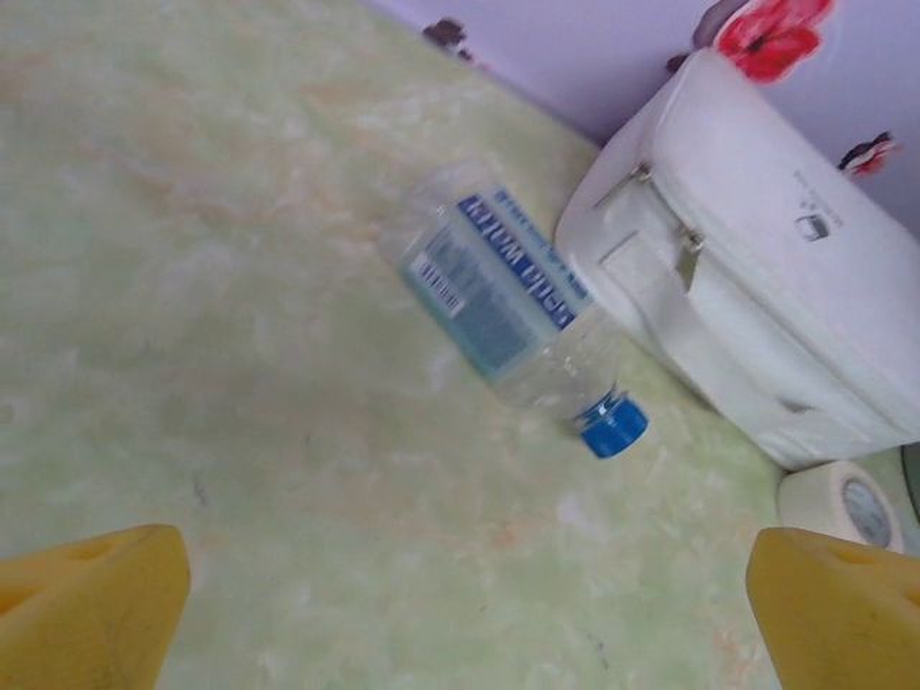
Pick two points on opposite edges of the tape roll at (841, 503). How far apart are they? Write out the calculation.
Real size ~ 7.0 cm
Opposite edges: (780, 485), (893, 511)
Size in pixels = sqrt((893 - 780)**2 + (511 - 485)**2) = 116 px
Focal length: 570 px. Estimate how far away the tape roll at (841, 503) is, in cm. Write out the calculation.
Distance = focal length * real size / size in pixels = 570 * 7.0 / 116 = 34.4 cm
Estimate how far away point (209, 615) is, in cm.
19.1
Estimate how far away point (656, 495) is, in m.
0.316
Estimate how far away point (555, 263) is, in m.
0.274
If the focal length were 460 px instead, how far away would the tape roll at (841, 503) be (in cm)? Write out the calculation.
Distance = focal length * real size / size in pixels = 460 * 7.0 / 116 = 27.8 cm
